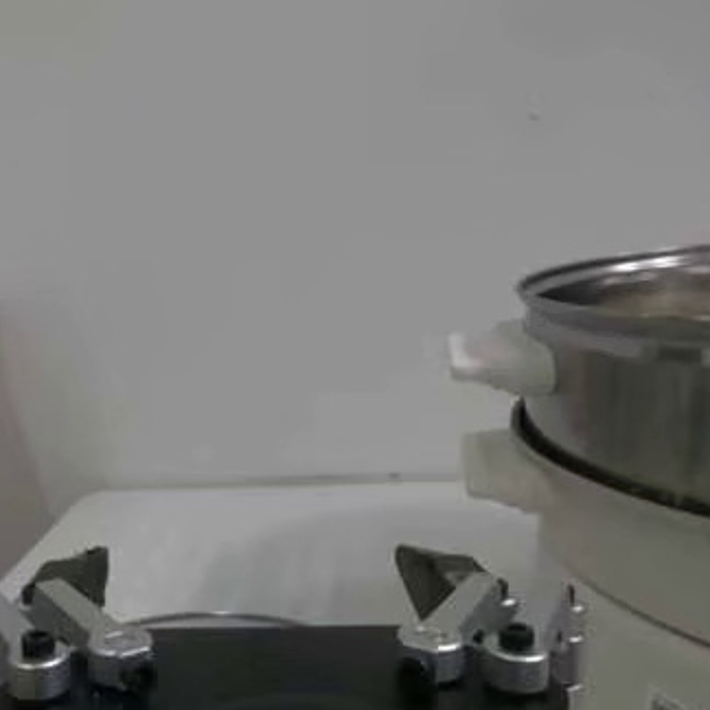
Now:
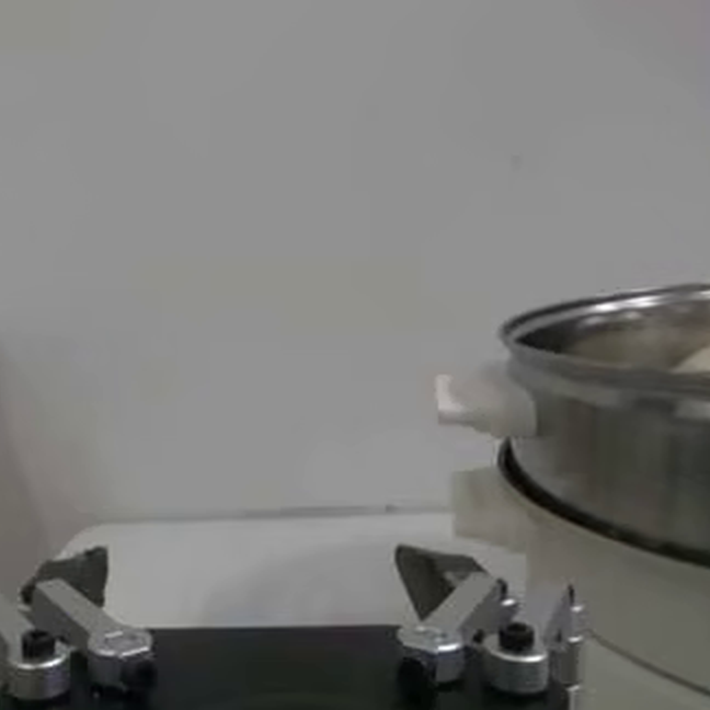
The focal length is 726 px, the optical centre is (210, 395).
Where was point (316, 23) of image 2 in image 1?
out of view
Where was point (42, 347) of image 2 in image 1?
[43, 311]
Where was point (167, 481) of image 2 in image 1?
[169, 448]
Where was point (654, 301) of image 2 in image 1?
[677, 261]
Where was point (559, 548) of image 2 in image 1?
[574, 507]
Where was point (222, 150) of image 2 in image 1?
[228, 108]
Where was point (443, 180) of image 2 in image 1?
[455, 141]
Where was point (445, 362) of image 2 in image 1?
[453, 329]
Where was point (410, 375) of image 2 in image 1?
[417, 342]
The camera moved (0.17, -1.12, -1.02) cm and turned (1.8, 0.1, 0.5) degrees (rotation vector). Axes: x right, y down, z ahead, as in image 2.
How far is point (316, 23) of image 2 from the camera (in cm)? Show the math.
Match in image 1: out of view, so can't triangulate
Estimated depth ≈ 63.6 cm
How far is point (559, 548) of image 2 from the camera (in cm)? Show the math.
Match in image 1: (574, 507)
Lens distortion: small
With the camera's turn undone = (574, 507) rotated by (-1.8, -0.1, -0.5) degrees = (575, 527)
Shift in y = 527 - 548 = -21 px
Pixels from centre = 527 - 395 = 132 px
Depth = (focal length * move down - pixels from centre * move ahead) / shift = (726 * (-1.12) - 132 * (-1.02)) / (-21) = (-813.12 - (-134.64)) / (-21) = -678.48 / (-21) = 32.3 cm
